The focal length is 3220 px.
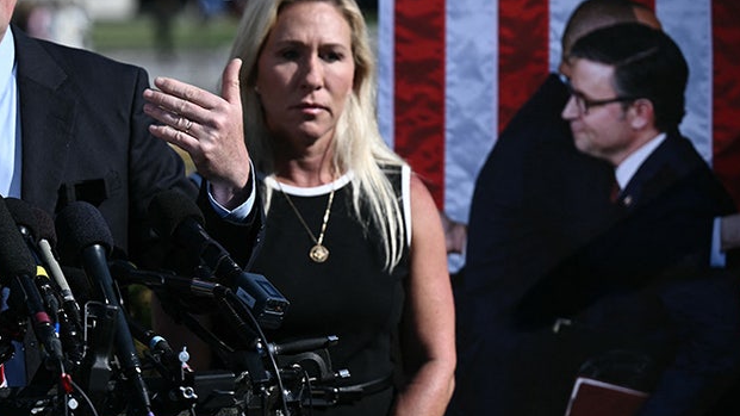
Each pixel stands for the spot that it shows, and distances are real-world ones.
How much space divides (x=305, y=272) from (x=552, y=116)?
67.7 inches

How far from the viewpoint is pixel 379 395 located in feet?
24.7

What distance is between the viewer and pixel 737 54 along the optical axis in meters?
8.81

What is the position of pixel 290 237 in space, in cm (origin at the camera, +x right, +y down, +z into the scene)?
(-18, 7, 743)

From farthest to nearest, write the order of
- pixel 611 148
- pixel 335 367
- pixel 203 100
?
pixel 611 148
pixel 335 367
pixel 203 100

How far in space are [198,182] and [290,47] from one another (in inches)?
39.6

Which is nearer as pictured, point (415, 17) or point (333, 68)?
point (333, 68)

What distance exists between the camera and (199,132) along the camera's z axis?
17.9ft

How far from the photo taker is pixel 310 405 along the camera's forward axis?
520cm

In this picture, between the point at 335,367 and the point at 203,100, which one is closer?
the point at 203,100

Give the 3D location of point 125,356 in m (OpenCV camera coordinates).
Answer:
(-0.35, 0.22, 4.66)

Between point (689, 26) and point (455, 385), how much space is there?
1.17 metres

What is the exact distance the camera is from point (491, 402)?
878 centimetres

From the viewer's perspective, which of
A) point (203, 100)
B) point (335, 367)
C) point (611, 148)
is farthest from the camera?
point (611, 148)

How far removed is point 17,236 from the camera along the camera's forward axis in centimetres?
463

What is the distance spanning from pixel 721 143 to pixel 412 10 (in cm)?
97

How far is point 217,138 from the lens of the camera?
17.9 feet

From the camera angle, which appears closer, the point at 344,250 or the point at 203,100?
the point at 203,100

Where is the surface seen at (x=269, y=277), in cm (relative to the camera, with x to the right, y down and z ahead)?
(-23, 16, 728)

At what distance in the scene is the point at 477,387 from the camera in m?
8.80

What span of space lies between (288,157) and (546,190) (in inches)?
52.3

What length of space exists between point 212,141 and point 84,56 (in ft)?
3.30

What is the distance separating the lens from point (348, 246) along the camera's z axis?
7437 millimetres
